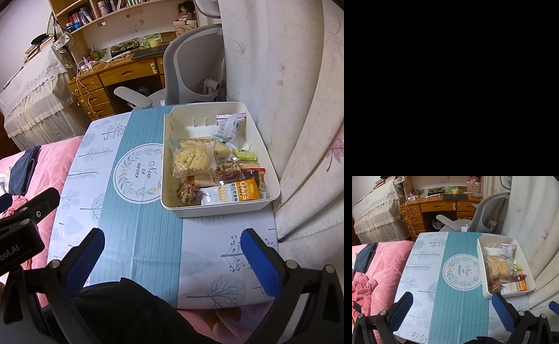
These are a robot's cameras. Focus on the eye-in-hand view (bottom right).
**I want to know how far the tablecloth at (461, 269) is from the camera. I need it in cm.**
45.7 cm

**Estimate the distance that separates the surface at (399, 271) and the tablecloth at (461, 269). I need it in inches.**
20.1 in

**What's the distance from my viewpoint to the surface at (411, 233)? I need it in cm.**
146.9 cm

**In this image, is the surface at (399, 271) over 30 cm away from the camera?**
Yes

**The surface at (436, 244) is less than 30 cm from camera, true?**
No

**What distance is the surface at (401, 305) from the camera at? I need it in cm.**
7.6 cm

